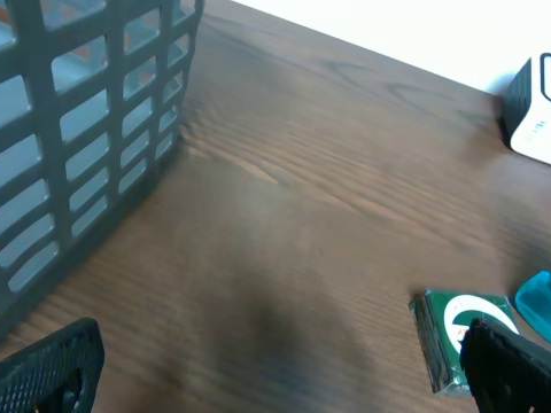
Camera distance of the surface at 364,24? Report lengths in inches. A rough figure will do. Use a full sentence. Seen from the camera, the surface at 364,24 lies at a depth of 21 in.
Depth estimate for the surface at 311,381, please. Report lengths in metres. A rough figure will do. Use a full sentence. The surface at 311,381 has a depth from the camera of 0.22 m.
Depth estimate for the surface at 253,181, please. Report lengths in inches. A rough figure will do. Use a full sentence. Seen from the camera, the surface at 253,181 lies at a depth of 13 in.
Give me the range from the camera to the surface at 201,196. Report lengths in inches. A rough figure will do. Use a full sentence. The distance between the lens and the surface at 201,196 is 12 in.
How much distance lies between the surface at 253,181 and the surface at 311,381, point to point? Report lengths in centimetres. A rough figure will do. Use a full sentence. The distance from the surface at 253,181 to the surface at 311,381 is 16 cm.
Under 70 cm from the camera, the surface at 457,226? Yep.
